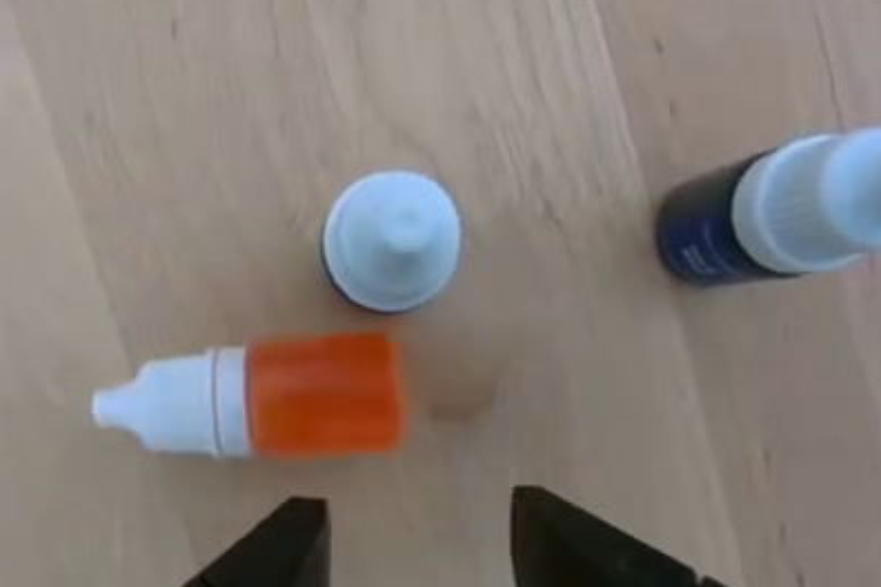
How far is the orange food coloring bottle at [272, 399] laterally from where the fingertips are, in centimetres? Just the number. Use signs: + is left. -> +2.2
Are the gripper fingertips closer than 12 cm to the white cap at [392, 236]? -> Yes.
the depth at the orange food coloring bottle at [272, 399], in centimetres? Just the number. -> 10.6
